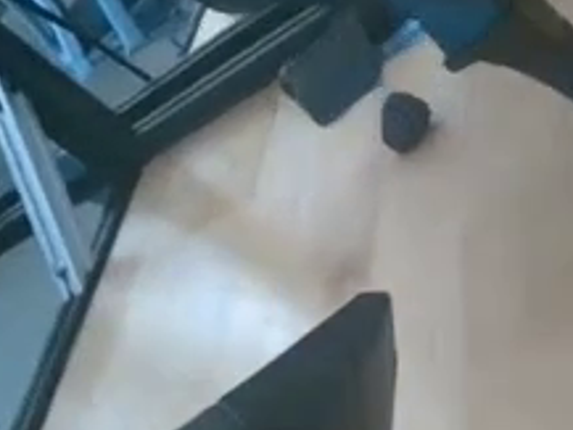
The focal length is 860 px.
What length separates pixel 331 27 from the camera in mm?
518

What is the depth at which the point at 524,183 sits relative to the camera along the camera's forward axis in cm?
33.0

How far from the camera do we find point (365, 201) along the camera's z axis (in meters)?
0.412

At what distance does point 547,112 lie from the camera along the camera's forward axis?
34.4cm

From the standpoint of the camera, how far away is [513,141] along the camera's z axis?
35.1cm

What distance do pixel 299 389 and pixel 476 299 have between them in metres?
0.244

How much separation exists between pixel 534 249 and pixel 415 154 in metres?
0.110

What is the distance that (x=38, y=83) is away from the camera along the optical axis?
590 mm

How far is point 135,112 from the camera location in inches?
24.51

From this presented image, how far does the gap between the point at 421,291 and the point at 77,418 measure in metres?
0.233

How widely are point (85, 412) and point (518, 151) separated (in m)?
0.279

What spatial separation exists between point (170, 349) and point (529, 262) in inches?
8.74

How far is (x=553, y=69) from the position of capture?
25.9 cm

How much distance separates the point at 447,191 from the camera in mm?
366

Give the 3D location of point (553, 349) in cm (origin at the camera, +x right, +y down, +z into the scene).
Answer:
(8.8, 4.4, 27.2)

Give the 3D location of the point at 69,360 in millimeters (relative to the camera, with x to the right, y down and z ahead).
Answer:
(-123, 86, 547)

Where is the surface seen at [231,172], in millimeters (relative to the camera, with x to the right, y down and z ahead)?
(-30, -26, 545)

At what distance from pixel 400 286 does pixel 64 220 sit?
291 mm
